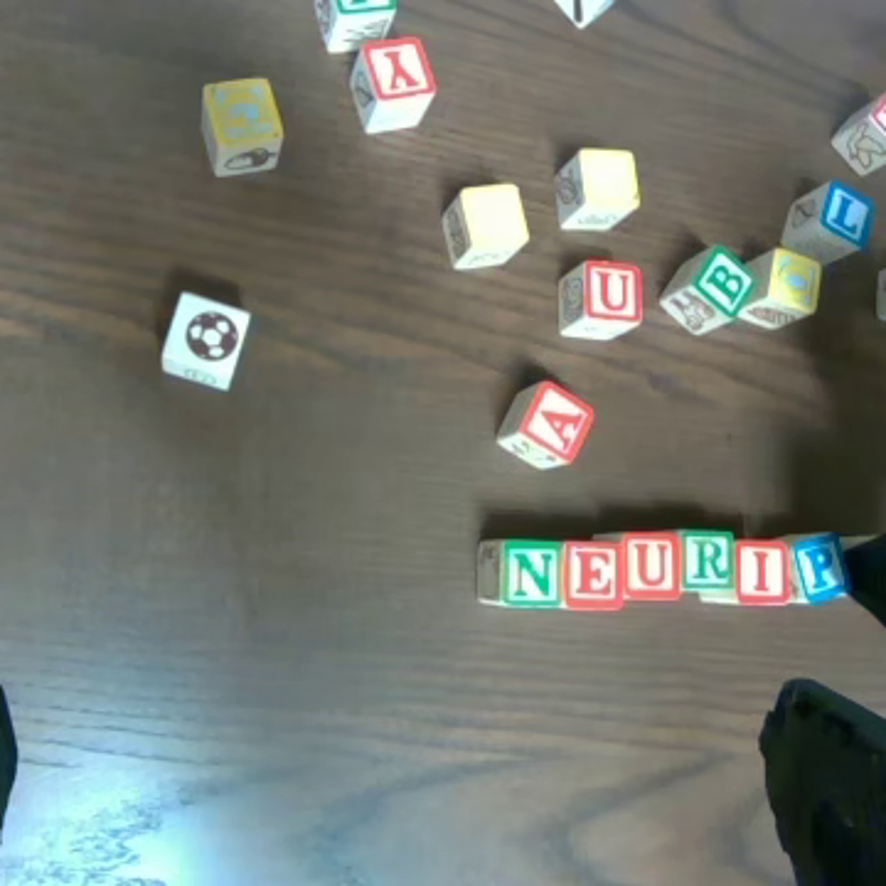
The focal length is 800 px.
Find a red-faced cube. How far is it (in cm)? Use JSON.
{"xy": [604, 284], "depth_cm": 38.7}
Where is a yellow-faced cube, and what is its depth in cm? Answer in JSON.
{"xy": [242, 124], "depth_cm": 35.5}
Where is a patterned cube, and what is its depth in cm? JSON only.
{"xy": [599, 180], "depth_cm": 39.4}
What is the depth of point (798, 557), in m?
0.392
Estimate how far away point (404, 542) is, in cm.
37.5
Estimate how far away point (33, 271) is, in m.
0.350
